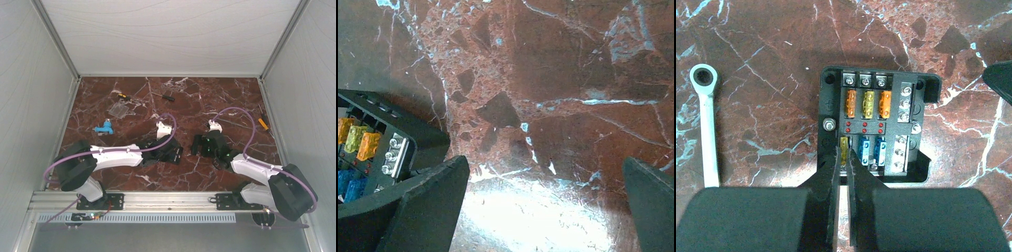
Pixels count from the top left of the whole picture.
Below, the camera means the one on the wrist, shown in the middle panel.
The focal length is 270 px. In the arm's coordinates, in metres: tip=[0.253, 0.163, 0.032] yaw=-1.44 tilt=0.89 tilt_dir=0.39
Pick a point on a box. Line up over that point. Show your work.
Box: pixel (367, 148)
Going straight down, the gripper lands at: (548, 156)
Gap right in the picture ≈ -0.117 m
Gap up in the picture ≈ 0.005 m
Picture right, in the arm's axes = (cos(yaw), sin(yaw)) = (cos(-1.44), sin(-1.44)) = (0.130, -0.991)
Picture up, in the arm's axes = (-sin(yaw), cos(yaw)) = (0.991, 0.130)
Move = gap right * picture right + gap up * picture up = -0.117 * (0.130, -0.991) + 0.005 * (0.991, 0.130) = (-0.010, 0.117) m
New position = tip + move = (0.253, 0.163) + (-0.010, 0.117) = (0.243, 0.280) m
Distance to move = sqrt((-0.010)^2 + 0.117^2) = 0.117 m
Lined up before the move (within 0.02 m)? 0.117 >= 0.02, so no
